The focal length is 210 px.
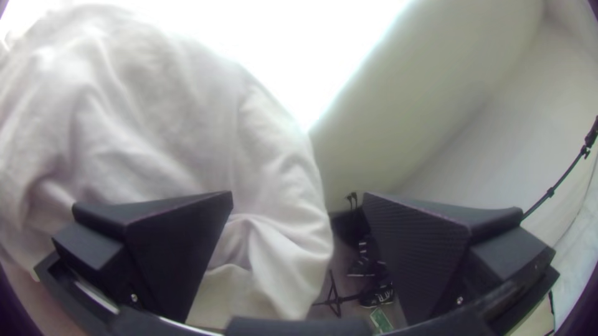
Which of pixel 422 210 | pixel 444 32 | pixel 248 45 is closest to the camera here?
pixel 422 210

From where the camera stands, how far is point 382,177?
1.064 meters

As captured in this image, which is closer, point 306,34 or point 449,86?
point 306,34

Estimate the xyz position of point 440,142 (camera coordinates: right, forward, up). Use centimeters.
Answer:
(75.8, 97.8, -0.1)

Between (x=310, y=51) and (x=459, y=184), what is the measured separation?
1096 millimetres

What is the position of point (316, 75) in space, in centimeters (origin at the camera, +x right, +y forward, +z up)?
(3.9, 48.9, 15.9)

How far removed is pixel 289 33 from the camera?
391 mm

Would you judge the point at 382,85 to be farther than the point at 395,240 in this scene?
Yes

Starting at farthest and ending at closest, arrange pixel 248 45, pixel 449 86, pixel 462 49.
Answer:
pixel 449 86 → pixel 462 49 → pixel 248 45

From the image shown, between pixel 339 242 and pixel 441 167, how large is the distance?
805 millimetres

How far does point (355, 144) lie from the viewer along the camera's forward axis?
76.1 cm

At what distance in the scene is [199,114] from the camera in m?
0.118

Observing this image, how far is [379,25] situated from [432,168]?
3.311 feet

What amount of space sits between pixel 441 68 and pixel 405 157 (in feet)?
1.697

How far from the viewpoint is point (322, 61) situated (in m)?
0.463

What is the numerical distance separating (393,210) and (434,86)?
732 mm

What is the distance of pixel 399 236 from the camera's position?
2.84 inches

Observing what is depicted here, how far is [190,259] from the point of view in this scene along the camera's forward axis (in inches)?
2.43

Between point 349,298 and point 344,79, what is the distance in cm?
123.1

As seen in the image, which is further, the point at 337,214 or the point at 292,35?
the point at 337,214

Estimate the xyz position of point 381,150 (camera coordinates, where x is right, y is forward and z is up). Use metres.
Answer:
(0.338, 0.841, -0.031)

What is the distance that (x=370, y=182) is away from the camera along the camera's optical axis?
3.516 ft

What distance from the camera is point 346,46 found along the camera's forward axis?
0.444m
